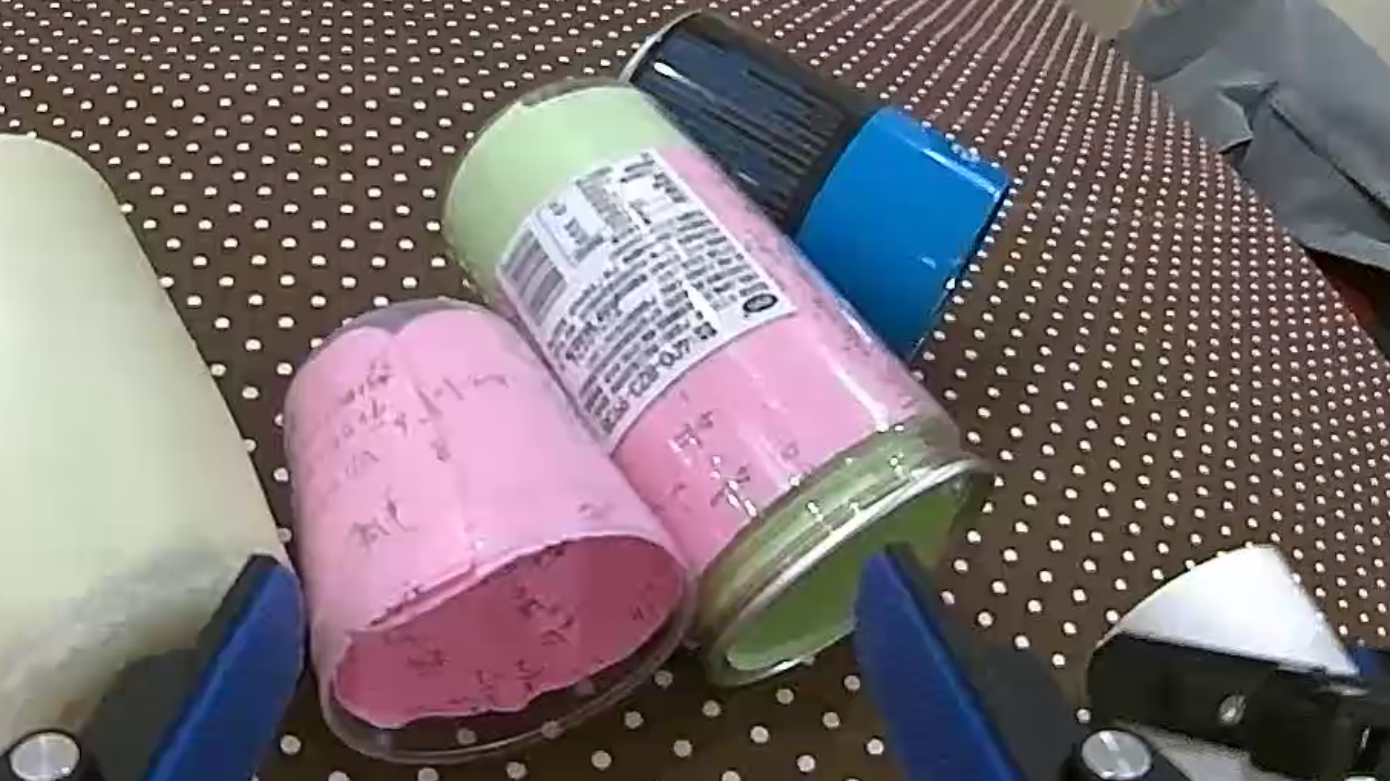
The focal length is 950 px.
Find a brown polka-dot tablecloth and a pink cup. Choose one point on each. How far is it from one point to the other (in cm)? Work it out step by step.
Brown polka-dot tablecloth: pixel (261, 35), depth: about 34.7 cm
Pink cup: pixel (475, 526), depth: about 13.4 cm
Gap across the image: about 18.0 cm
Depth gap = 34.7 - 13.4 = 21.3 cm
Distance = sqrt(gap across the image^2 + depth gap^2) = sqrt(18.0^2 + 21.3^2) = 27.9 cm
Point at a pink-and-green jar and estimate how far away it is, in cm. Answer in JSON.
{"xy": [705, 342], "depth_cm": 17.4}
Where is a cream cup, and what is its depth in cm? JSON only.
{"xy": [31, 403], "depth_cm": 12.9}
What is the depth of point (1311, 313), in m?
0.360
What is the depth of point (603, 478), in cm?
15.2
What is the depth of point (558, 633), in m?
0.165
